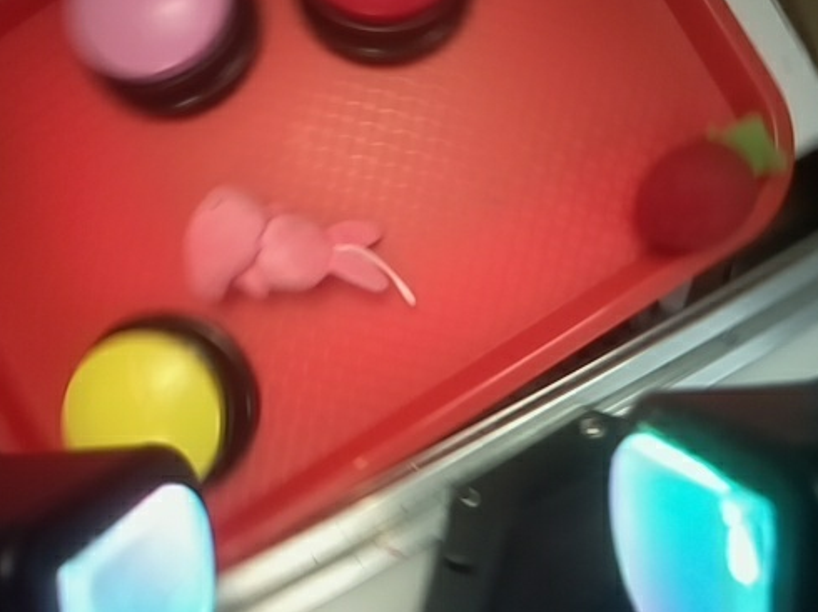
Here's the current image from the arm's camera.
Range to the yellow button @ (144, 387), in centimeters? 22.2 cm
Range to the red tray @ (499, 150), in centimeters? 26.3 cm
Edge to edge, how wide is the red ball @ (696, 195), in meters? 0.055 m
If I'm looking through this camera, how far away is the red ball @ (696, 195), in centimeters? 23.5 cm
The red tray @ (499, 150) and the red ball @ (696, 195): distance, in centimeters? 9.0 cm
